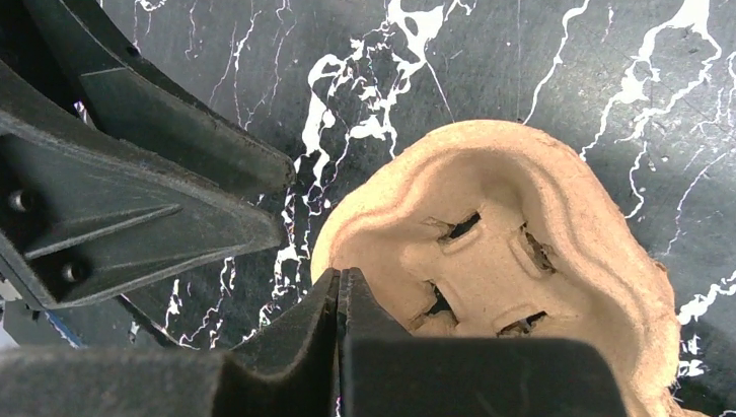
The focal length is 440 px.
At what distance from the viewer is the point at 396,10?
0.20 m

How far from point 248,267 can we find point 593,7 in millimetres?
214

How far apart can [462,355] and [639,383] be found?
116 mm

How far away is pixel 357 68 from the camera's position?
21.5 cm

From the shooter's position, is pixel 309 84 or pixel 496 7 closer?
pixel 496 7

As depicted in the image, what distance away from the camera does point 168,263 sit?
0.16m

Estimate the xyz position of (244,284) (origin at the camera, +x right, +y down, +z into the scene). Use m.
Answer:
(-0.075, 0.047, 0.266)

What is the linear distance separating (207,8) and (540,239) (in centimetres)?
22.3

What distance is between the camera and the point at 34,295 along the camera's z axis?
14.5cm

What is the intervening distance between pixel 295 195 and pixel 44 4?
0.13m

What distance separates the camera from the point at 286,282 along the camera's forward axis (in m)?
0.25

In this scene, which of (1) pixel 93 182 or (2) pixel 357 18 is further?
(2) pixel 357 18

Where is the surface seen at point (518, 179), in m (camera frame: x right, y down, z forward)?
(0.049, -0.009, 0.144)

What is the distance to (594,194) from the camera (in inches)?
5.08

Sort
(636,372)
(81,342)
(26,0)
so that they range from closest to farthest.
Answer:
1. (636,372)
2. (26,0)
3. (81,342)

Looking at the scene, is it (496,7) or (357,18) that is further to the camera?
(357,18)

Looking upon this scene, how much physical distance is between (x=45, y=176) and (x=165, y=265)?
0.05 metres

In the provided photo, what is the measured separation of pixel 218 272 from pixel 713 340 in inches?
9.84

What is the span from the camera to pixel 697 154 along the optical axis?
0.517 ft

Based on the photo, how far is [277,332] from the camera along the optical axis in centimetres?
8.8

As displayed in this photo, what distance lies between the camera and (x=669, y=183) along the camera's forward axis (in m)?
0.16

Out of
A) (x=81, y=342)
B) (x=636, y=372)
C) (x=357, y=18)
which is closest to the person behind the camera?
(x=636, y=372)

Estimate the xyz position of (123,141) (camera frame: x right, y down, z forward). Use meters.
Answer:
(-0.078, -0.021, 0.138)
